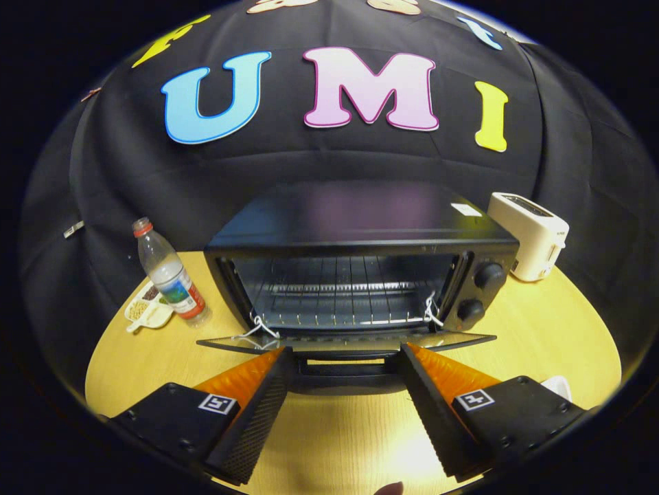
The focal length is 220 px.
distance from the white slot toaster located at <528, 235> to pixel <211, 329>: 62.7 cm
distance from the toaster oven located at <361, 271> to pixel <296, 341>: 16.2 cm
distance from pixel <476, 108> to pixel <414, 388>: 79.8 cm
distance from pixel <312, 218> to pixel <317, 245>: 5.5 cm
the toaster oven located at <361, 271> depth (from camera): 35.7 cm
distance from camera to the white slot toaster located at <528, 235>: 32.5 cm
